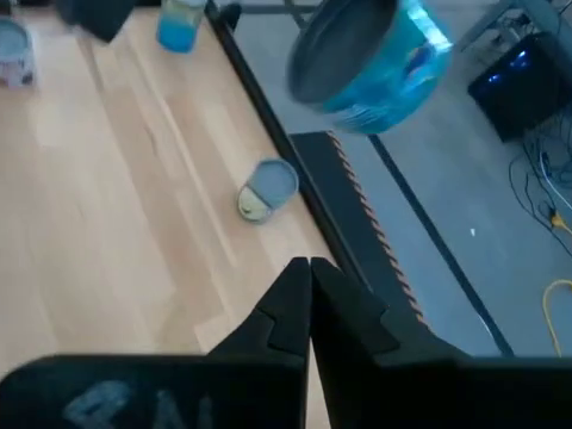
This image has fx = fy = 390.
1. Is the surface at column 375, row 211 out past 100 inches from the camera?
nope
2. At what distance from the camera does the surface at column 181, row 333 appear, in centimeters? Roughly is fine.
46 centimeters
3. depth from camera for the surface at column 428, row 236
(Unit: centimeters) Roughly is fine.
194 centimeters
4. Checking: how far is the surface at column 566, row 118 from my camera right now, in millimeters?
2704 millimeters
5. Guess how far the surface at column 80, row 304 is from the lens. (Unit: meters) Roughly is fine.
0.42 meters
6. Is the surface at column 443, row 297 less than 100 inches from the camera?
yep
